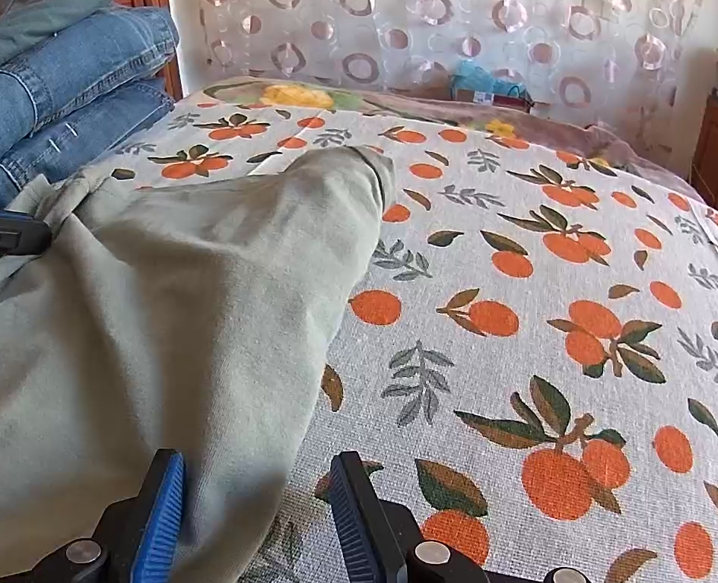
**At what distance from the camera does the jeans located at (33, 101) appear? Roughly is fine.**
23 cm.

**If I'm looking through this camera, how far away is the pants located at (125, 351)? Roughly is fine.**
14 cm.

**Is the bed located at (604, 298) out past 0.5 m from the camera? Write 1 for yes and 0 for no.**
0

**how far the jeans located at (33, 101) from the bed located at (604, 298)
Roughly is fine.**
35 cm.

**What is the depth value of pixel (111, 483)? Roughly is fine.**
11 cm.

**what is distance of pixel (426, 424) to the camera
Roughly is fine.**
15 cm.

